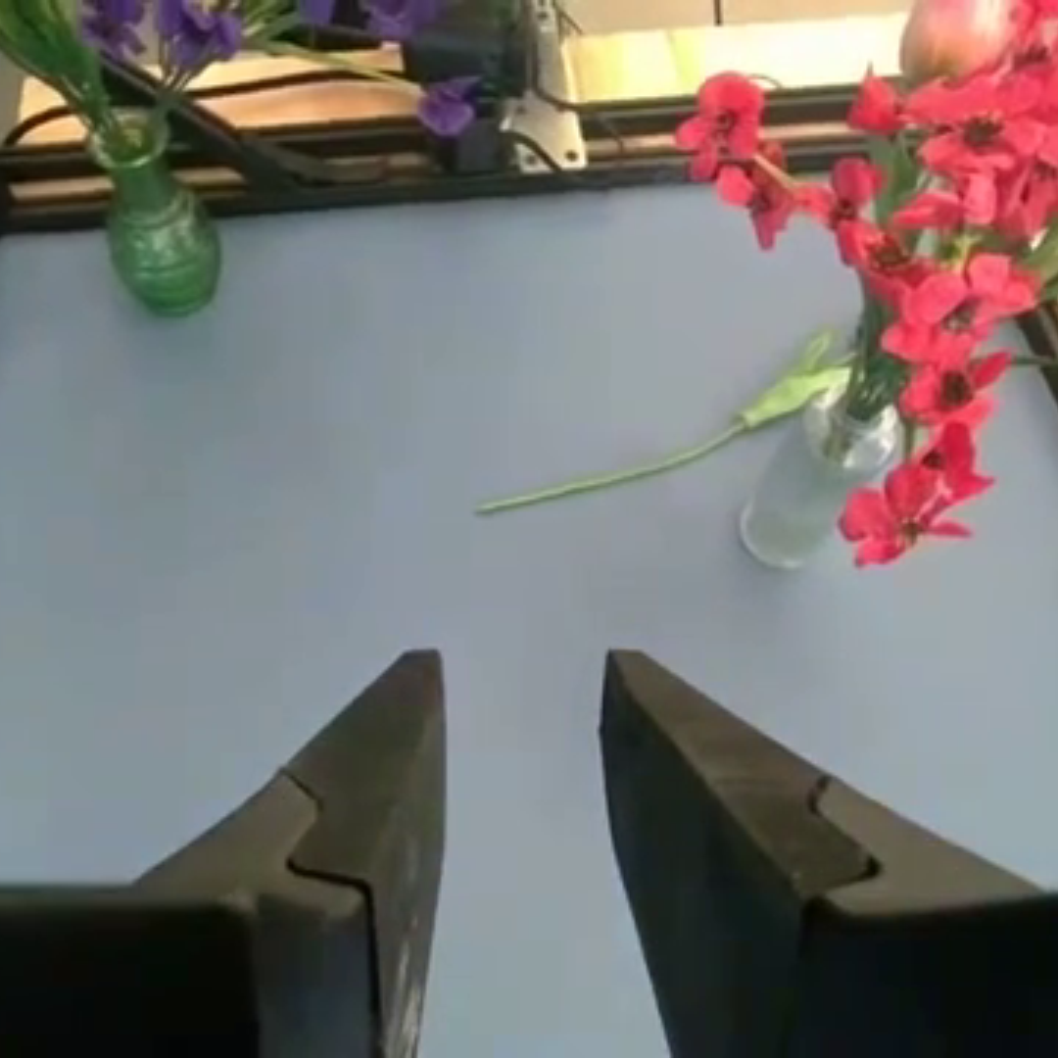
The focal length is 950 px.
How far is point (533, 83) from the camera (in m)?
0.718
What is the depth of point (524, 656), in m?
0.550
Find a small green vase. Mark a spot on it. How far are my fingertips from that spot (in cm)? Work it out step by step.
Where the fingertips would meet: pixel (527, 695), depth ≈ 10.9 cm
Small green vase: pixel (166, 239), depth ≈ 60.7 cm
Ahead = object depth − fingertip depth = 60.7 − 10.9 = 49.8 cm
Right of the fingertips ≈ -18.4 cm
Down from the fingertips ≈ -20.8 cm
Total distance = √(ahead² + right² + down²) = √(49.8² + (-18.4)² + (-20.8)²) = 57.0 cm
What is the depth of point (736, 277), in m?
0.671
